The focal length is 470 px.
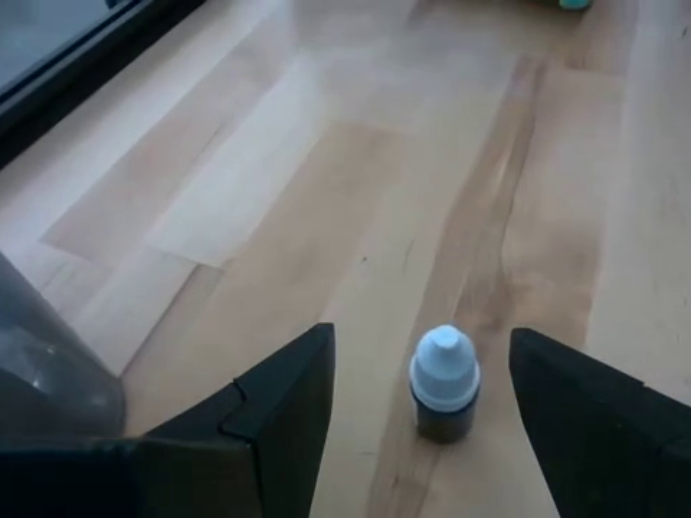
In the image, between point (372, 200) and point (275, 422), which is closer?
point (275, 422)

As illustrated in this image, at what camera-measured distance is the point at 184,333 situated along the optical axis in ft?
0.561

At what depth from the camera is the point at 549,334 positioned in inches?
6.01

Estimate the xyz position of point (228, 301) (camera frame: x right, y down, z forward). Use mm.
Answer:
(-43, 16, 177)

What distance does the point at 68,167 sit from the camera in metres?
0.234

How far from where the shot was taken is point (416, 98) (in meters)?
0.236

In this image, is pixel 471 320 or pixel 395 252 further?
pixel 395 252

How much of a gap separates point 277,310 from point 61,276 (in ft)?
0.301

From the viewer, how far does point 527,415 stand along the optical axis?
93 mm

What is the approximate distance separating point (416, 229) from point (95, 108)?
192 mm

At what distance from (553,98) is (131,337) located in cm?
21.7

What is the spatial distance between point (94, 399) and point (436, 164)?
6.13 inches

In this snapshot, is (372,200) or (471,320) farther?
(372,200)

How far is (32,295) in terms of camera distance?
0.119 m

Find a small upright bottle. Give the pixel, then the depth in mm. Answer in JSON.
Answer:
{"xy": [442, 382], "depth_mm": 109}

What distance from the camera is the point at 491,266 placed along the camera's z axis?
17.2 centimetres

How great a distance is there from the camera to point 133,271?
19.1cm

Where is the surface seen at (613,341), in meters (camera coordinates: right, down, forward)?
(0.090, 0.028, 0.148)
